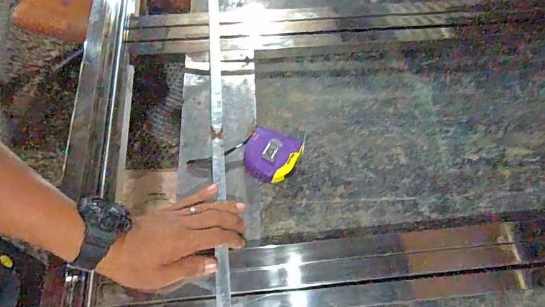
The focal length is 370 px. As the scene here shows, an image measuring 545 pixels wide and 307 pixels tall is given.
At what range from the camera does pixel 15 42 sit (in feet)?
5.223

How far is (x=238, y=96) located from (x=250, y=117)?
0.040m

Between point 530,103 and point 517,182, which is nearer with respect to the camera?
point 517,182

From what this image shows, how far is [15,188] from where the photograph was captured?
338mm

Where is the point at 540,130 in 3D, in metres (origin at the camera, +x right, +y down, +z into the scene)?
(0.418, -0.036, 0.571)

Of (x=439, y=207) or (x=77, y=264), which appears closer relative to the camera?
(x=77, y=264)

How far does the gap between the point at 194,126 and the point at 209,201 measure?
0.139 metres

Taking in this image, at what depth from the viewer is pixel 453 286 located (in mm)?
426

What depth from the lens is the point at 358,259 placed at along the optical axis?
0.441 m

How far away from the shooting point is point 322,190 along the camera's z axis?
506 mm

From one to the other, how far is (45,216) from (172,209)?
0.130 meters

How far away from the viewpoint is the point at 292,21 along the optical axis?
0.603m

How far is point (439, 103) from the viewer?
582 millimetres

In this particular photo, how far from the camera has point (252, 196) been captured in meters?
0.500

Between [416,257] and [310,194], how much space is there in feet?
0.499

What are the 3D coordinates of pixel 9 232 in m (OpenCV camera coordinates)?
(-0.246, 0.074, 0.342)

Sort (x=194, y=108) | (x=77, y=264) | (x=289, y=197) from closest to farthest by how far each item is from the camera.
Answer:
(x=77, y=264), (x=289, y=197), (x=194, y=108)

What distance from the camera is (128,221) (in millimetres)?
395

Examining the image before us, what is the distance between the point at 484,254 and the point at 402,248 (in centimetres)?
9.9

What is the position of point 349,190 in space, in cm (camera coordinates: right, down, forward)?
(10.7, 5.2, 50.9)

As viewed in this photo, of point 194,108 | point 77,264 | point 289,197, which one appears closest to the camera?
point 77,264

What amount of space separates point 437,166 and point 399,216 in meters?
0.101
